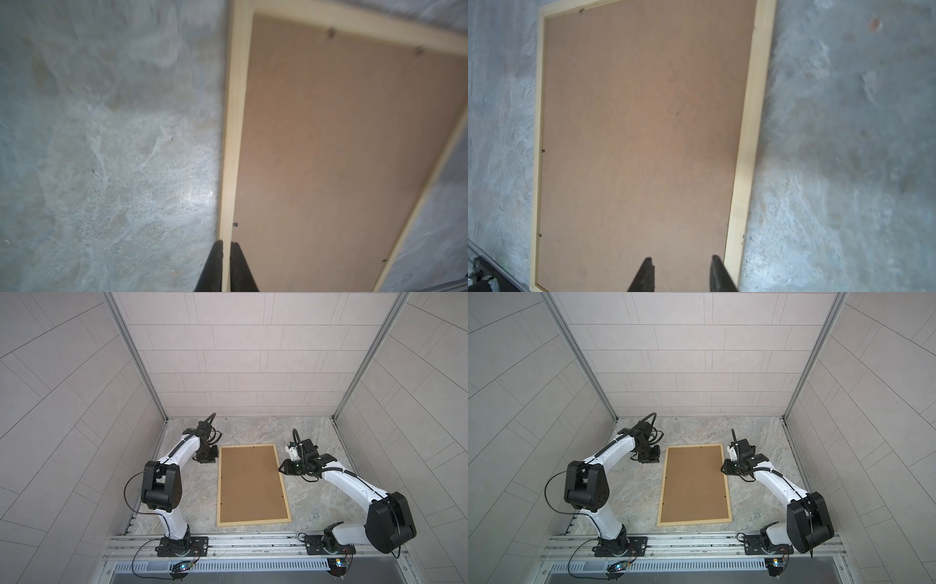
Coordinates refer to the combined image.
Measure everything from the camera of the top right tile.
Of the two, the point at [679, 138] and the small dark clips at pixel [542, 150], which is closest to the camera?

the point at [679, 138]

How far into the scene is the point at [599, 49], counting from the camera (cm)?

24.5 cm

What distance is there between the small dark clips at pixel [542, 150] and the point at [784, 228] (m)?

0.367 m

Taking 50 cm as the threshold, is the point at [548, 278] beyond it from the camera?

no

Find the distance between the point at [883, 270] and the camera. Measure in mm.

150 mm

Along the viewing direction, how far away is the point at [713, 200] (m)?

0.193 m

